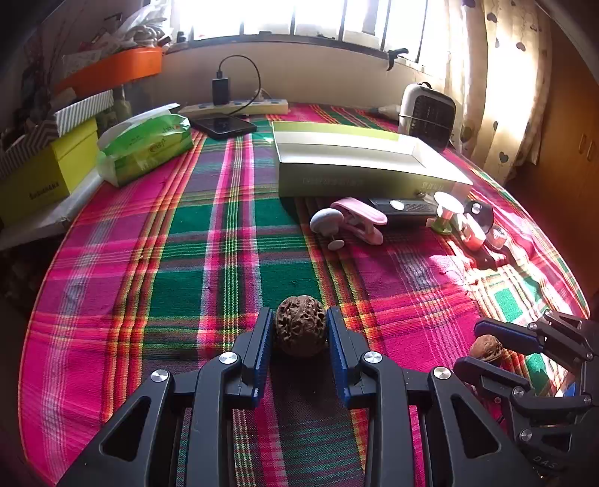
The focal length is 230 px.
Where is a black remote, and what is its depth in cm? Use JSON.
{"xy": [404, 208], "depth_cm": 18.5}
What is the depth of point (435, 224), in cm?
20.4
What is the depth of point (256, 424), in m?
0.09
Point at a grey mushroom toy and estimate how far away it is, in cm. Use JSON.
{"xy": [325, 221], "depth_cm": 16.5}
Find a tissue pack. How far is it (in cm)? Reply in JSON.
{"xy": [145, 144], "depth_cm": 22.5}
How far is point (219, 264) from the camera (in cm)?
15.5
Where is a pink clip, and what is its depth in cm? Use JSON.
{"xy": [358, 219], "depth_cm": 17.5}
